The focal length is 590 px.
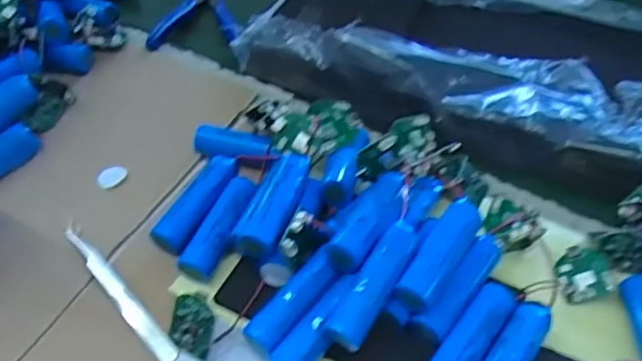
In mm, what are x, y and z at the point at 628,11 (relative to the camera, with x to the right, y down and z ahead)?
(280, -153, 521)

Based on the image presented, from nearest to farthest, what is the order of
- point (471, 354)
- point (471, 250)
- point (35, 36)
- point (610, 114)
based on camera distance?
point (471, 354)
point (471, 250)
point (610, 114)
point (35, 36)

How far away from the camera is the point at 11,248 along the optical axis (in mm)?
385

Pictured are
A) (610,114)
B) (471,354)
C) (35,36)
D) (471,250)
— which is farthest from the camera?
(35,36)

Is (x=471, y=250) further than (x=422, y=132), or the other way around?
(x=422, y=132)

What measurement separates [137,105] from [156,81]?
2.9cm

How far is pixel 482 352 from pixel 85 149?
0.315 meters

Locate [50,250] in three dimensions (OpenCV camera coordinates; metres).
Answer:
(-0.170, 0.044, 0.380)

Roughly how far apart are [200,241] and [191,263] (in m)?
0.015

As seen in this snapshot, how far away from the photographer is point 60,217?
1.304ft

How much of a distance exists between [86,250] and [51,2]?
0.274 meters

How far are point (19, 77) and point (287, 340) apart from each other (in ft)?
0.927

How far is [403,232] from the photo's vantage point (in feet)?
1.107

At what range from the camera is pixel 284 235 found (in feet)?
1.109

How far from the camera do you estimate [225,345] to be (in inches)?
13.46

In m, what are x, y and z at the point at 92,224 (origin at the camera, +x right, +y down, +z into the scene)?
(-0.152, 0.029, 0.401)

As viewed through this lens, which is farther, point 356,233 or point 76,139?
point 76,139

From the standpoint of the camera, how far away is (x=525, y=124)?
1.382ft

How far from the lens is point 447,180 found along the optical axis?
39.0 cm

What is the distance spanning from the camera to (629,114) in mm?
427

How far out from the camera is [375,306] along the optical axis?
1.027 feet

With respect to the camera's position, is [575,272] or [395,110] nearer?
[575,272]

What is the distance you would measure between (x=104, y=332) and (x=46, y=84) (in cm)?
20.6
